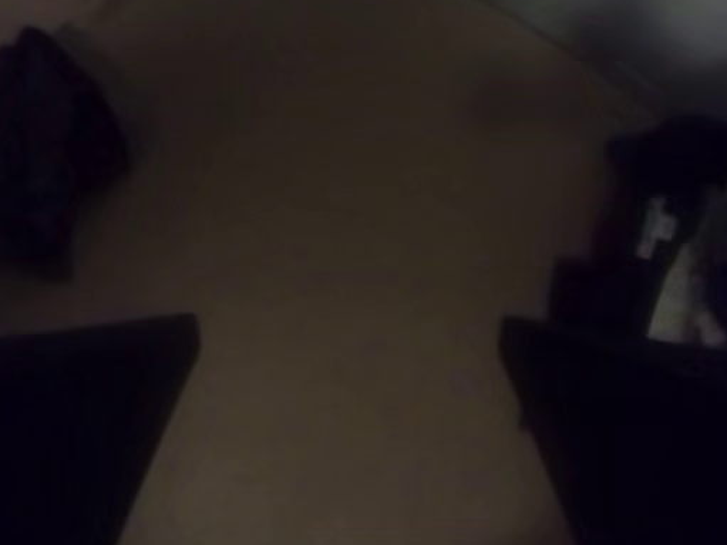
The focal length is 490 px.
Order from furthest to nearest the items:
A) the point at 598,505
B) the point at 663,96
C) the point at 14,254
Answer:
the point at 663,96
the point at 14,254
the point at 598,505

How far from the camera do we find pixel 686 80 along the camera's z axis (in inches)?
19.11

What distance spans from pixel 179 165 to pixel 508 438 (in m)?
0.315

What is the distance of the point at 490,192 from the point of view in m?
0.383

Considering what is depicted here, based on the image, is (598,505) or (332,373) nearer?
(598,505)

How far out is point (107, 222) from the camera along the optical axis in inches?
12.93

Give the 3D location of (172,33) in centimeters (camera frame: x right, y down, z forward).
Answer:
(-18.2, -22.2, 39.8)

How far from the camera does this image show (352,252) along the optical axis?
34.9 cm

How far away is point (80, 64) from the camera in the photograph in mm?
370

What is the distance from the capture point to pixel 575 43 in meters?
0.548

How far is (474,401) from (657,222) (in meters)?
0.172

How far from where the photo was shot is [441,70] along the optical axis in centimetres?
42.3

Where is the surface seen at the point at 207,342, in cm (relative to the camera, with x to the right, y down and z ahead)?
(-10.3, 4.8, 31.3)

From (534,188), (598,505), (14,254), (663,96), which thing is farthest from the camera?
(663,96)

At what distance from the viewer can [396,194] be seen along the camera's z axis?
0.371m

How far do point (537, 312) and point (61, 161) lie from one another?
1.258 ft

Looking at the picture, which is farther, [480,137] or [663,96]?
[663,96]

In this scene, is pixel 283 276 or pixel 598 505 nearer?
pixel 598 505

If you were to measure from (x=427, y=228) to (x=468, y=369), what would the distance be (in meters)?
0.109

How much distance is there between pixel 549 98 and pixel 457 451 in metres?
0.334

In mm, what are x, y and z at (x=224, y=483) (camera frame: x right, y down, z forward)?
(-87, 137, 284)

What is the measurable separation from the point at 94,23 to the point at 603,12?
586mm

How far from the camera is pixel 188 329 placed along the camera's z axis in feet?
0.324
